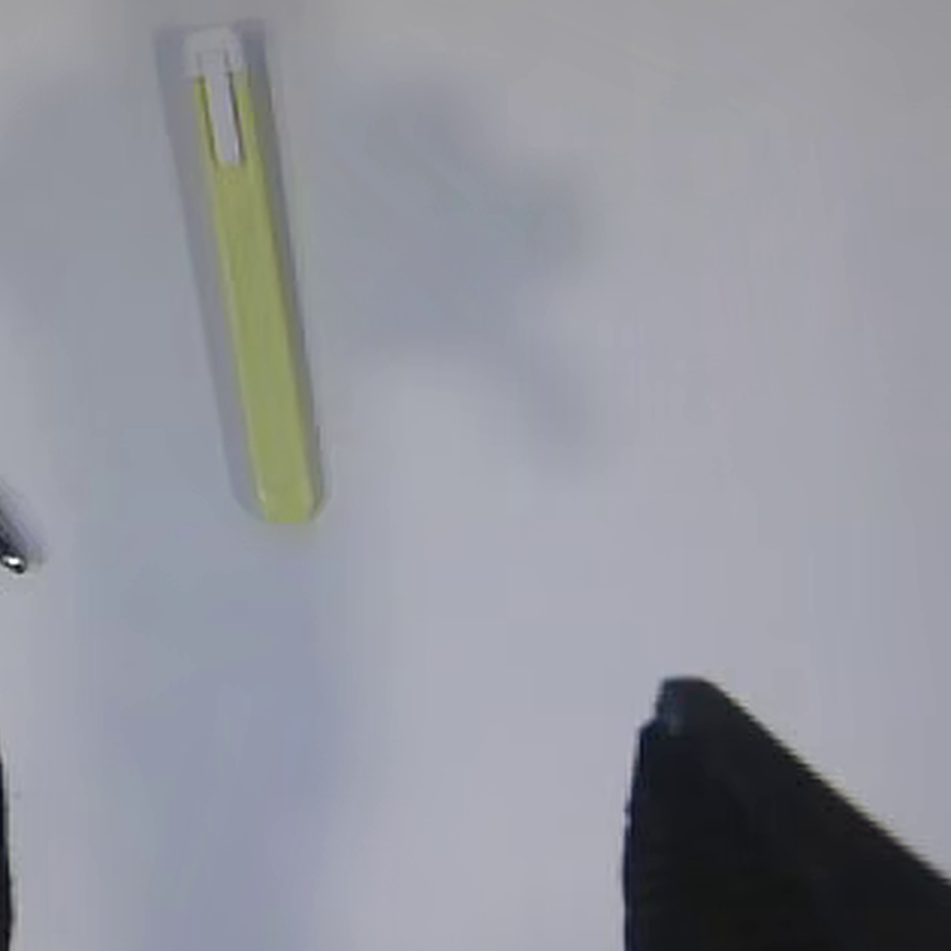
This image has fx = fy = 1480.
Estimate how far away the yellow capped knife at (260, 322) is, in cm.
37.9
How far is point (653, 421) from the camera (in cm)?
37.2
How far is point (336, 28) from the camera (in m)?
0.386
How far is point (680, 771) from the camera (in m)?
0.103
